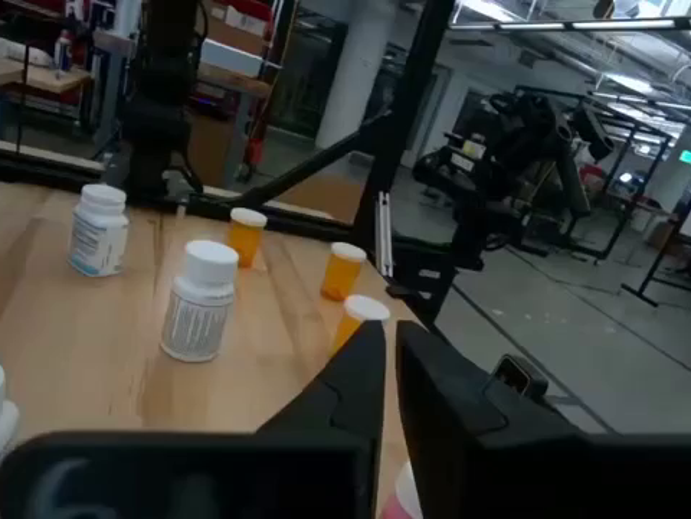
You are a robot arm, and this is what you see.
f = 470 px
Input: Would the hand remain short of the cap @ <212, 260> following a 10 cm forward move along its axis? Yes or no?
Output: Yes
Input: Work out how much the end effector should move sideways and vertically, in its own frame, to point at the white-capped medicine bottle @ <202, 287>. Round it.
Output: 13 cm left, then 9 cm down
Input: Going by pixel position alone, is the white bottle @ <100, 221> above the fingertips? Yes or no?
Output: Yes
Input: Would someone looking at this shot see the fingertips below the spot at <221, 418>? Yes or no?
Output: No
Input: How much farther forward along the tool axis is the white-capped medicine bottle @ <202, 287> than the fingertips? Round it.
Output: 25 cm
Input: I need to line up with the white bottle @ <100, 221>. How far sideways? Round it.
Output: 25 cm left
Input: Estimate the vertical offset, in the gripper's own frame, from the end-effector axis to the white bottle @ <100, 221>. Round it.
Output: 6 cm down
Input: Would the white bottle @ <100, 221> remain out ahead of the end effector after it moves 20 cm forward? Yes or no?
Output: Yes
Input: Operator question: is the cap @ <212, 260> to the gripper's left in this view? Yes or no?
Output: Yes
